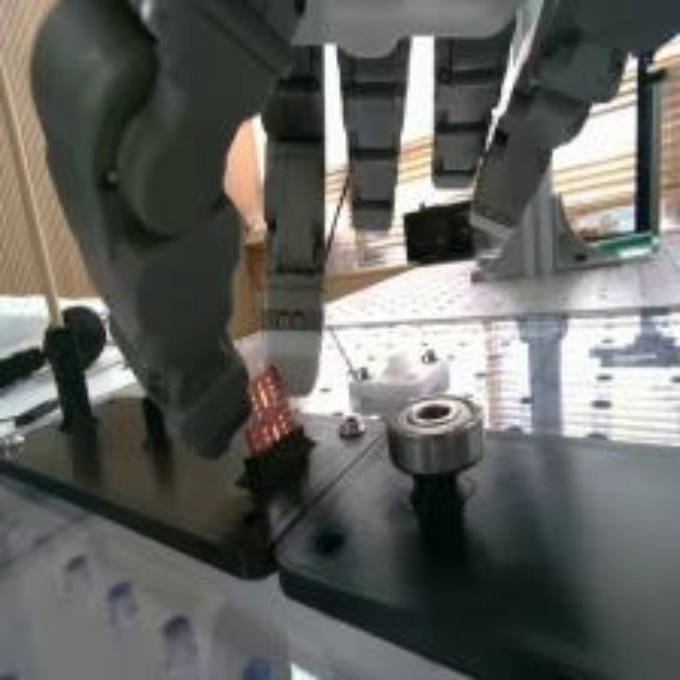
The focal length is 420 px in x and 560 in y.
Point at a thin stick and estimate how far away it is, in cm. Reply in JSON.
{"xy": [37, 247], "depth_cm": 20.9}
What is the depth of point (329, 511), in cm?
11.0
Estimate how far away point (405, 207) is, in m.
2.79
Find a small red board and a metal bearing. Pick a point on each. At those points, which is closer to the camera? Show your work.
Small red board: at (271, 420), depth ≈ 13.9 cm
Metal bearing: at (432, 435), depth ≈ 9.4 cm
Comparison: 9.4 < 13.9
Closer to the camera: metal bearing
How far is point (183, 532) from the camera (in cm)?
11.4
